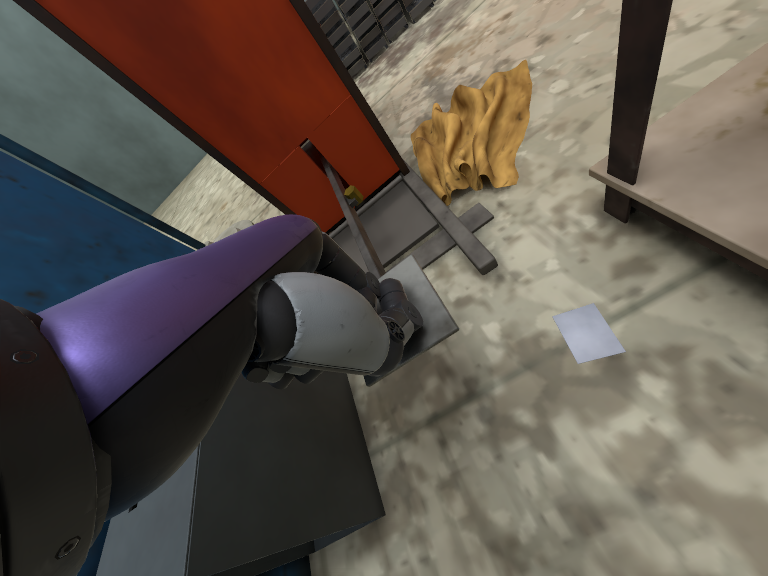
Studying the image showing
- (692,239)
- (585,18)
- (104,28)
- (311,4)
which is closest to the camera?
(692,239)

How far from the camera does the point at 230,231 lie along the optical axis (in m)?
0.994

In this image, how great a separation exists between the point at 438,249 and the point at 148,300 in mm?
422

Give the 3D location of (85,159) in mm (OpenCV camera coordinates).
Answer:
(-2313, -996, 2085)

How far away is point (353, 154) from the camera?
517mm

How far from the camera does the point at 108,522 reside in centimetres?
24.4

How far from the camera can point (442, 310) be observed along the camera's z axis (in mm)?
247

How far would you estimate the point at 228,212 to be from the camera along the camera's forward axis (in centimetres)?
124.0

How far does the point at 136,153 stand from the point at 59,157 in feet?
1.609

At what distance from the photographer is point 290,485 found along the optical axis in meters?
0.258

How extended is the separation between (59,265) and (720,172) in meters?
0.730

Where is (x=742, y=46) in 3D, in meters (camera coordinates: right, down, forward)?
(0.465, -0.313, 0.349)

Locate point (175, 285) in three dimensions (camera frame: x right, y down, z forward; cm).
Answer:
(-7.1, -0.1, 9.1)

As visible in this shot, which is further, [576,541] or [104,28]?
[104,28]

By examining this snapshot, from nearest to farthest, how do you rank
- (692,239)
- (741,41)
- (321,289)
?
1. (321,289)
2. (692,239)
3. (741,41)

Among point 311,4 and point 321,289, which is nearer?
point 321,289

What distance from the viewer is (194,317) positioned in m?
0.088

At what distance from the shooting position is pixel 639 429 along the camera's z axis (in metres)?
0.251

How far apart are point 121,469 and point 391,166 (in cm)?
57.8

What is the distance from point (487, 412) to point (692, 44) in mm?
596

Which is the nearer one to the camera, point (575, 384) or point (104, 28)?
point (575, 384)

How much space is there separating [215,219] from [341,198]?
3.786ft

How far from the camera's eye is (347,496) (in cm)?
30.5
